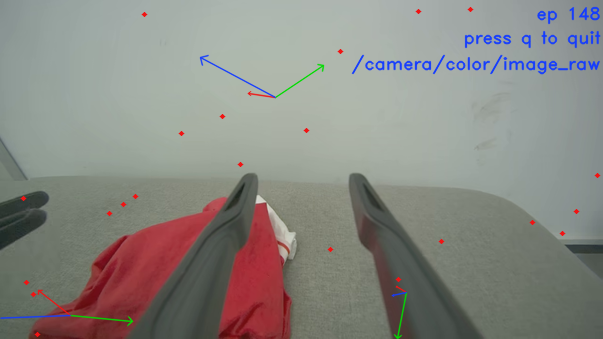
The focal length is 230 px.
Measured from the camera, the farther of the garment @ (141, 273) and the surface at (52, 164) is the surface at (52, 164).
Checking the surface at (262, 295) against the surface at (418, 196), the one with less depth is the surface at (262, 295).
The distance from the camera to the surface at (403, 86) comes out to fifty centimetres.
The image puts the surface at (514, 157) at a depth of fifty-five centimetres.
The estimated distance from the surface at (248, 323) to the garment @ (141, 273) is nine centimetres.
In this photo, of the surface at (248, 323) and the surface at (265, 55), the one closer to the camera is the surface at (248, 323).
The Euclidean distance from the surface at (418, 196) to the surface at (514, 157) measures thirty-six centimetres.
